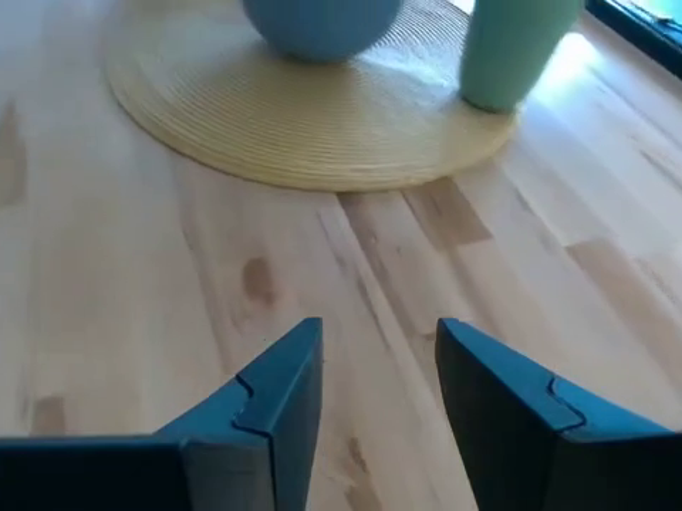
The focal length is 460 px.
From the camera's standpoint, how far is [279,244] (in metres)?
0.270

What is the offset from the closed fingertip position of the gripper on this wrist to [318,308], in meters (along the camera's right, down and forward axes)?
(-0.023, 0.009, 0.138)

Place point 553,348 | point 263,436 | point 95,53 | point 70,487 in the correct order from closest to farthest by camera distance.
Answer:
point 70,487
point 263,436
point 553,348
point 95,53

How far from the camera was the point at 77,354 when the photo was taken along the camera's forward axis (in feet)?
0.707

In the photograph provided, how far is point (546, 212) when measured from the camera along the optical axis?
0.316 metres

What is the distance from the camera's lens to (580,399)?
0.067 metres

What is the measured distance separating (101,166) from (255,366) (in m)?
0.264

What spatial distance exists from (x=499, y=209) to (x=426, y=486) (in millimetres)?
187

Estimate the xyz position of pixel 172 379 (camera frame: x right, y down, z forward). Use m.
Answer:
(-0.078, 0.058, 0.214)

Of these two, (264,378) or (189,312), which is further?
(189,312)

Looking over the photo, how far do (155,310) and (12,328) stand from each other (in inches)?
2.58

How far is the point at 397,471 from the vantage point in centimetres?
20.2

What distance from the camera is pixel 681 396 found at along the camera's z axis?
24.2cm

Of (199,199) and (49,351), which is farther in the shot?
(199,199)

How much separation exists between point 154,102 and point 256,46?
4.41 inches

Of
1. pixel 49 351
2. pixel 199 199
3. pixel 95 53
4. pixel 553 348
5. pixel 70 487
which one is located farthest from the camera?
pixel 95 53

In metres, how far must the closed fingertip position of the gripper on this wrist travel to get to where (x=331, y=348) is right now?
0.129

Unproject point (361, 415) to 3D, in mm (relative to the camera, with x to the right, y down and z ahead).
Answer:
(10, 75, 215)

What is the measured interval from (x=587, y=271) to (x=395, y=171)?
0.139 metres

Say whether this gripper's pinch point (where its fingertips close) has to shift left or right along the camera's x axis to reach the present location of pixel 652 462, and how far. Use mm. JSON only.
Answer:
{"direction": "right", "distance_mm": 19}

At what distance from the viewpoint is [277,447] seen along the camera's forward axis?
61 mm

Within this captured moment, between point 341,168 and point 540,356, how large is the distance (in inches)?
6.66

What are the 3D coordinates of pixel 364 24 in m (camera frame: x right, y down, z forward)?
(0.017, -0.169, 0.338)

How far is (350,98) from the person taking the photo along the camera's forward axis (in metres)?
0.363

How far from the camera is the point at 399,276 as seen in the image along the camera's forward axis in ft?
0.875

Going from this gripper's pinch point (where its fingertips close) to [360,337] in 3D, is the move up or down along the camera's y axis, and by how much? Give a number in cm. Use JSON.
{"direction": "down", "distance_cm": 2.3}

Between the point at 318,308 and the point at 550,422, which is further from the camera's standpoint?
the point at 318,308
